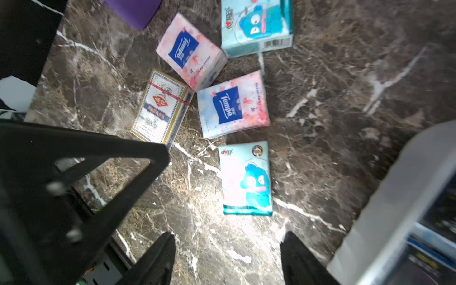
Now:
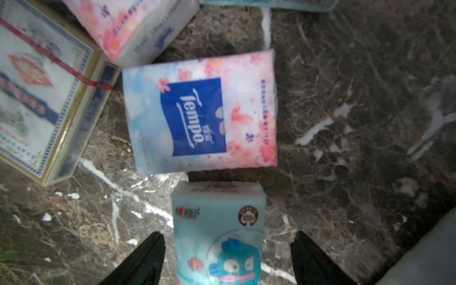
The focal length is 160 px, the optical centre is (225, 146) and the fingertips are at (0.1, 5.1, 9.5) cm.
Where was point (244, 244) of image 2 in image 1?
[256, 167]
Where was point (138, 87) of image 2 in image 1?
[203, 97]
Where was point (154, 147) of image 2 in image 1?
[211, 121]
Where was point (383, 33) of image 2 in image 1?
[326, 48]
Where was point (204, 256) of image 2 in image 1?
[236, 176]
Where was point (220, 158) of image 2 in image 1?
[240, 121]
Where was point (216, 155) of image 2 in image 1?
[238, 120]
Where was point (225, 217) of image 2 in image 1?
[245, 152]
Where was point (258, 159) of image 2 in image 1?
[258, 119]
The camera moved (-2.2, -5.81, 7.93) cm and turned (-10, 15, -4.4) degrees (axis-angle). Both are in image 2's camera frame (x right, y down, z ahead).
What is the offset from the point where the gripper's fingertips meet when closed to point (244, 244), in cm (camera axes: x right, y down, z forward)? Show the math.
Same point in image 1: (256, 167)
Lens distortion: small
Corrected for the turn = (256, 167) rotated by (10, -15, 4.4) degrees = (213, 139)
Shift in y = 139 − 244 = -105 px
Pixels from centre = 139 − 146 = -7 px
Depth = (focal length × move down − pixels from centre × move ahead) / shift = (160 × (-5.81) − (-7) × 7.93) / (-105) = (-929.6 − (-55.51)) / (-105) = -874.09 / (-105) = 8.3 cm
Right of the camera ≈ 1.0 cm
Down from the camera ≈ 4.7 cm
From the fingertips = (right, down, depth) − fingertips = (1.0, 4.7, 8.3) − (0.1, 5.1, 9.5) = (0.9, -0.4, -1.2) cm
Would closing now pinch that exact spot? yes
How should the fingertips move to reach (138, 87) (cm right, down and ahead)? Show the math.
Same point in image 1: (203, 97)
Lens distortion: small, but non-square pixels can throw off triangulation
Depth ≈ 7.6 cm
Right of the camera ≈ -4.1 cm
Down from the camera ≈ -2.6 cm
From the fingertips = (right, down, depth) − fingertips = (-4.1, -2.6, 7.6) − (0.1, 5.1, 9.5) = (-4.2, -7.7, -1.9) cm
Would closing now pinch that exact spot? no
